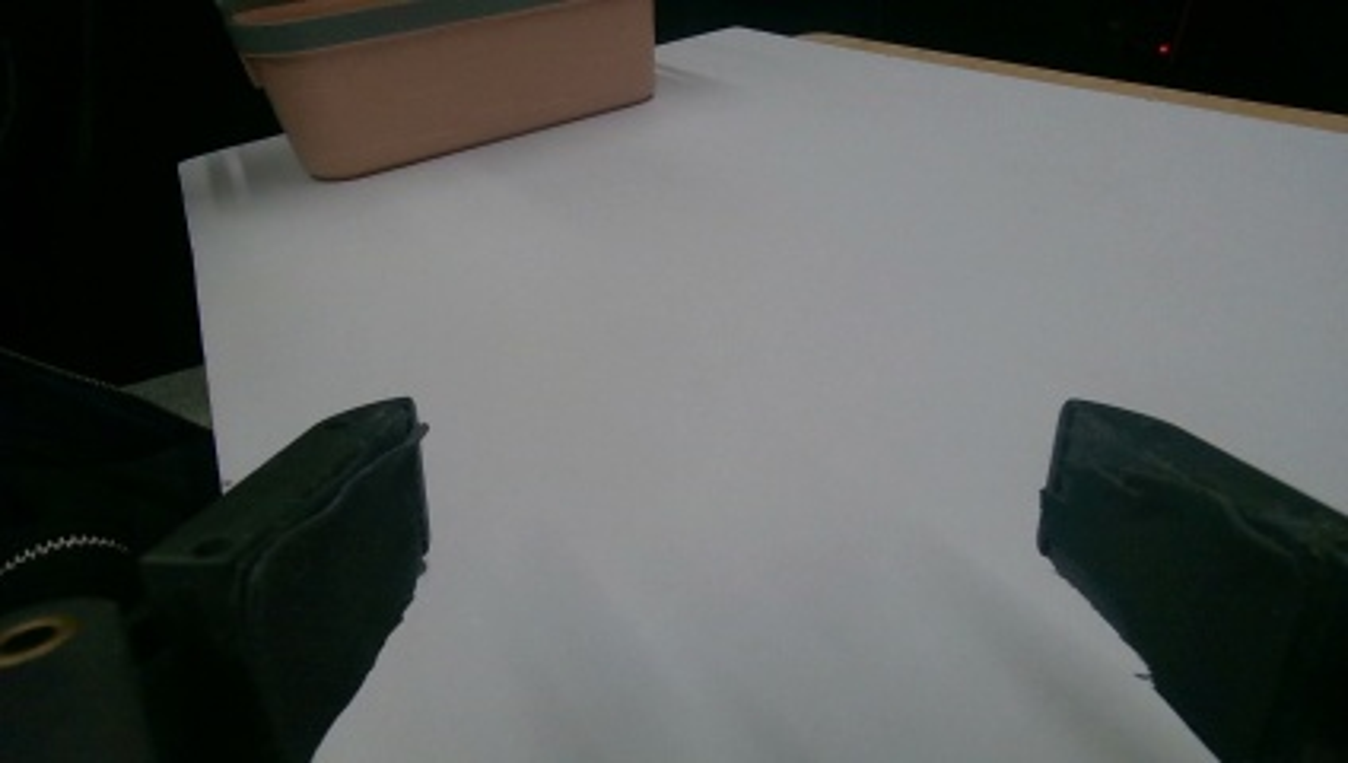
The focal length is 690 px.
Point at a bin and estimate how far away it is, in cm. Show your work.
Location: (443, 74)
Opposite edges: (265, 90), (653, 90)
Apparent size = 653 - 265 = 388 px
Actual size ≈ 23.7 cm
Depth = focal length * actual size / apparent size = 690 * 23.7 / 388 = 42.1 cm
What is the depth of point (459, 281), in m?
0.302
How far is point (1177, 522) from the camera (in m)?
0.069
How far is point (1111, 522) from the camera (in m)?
0.078
